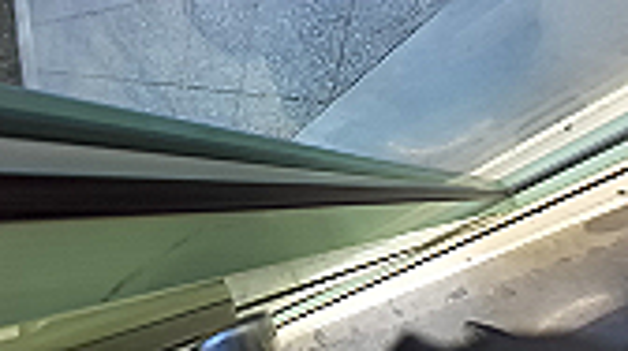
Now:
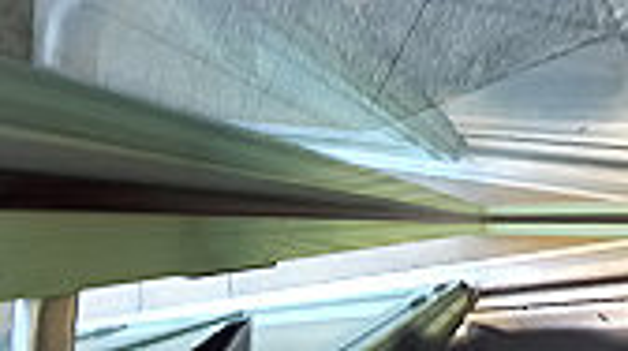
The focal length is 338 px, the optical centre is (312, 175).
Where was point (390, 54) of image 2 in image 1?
out of view
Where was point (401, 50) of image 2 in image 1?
out of view
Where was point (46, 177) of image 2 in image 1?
moved
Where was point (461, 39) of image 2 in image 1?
out of view
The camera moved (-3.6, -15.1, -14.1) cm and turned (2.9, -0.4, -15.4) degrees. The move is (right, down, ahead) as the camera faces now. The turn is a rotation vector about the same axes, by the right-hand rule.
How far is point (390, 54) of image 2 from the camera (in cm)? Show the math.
In image 1: out of view, so can't triangulate
Depth by eye ≈ 101.3 cm
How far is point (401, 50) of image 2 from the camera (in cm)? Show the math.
In image 1: out of view, so can't triangulate
Depth by eye ≈ 101.1 cm
